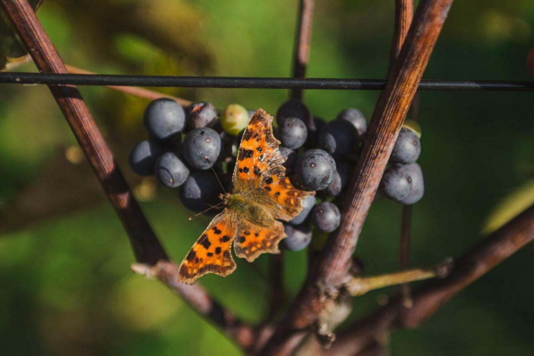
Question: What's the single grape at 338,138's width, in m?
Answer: 0.010 m

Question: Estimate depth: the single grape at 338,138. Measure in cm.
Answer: 17.2 cm

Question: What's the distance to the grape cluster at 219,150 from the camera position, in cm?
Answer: 17.4 cm

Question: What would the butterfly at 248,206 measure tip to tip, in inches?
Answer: 1.9 in

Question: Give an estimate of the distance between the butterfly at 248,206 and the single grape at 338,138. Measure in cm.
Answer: 3.0 cm

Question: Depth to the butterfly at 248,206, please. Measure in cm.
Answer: 17.9 cm

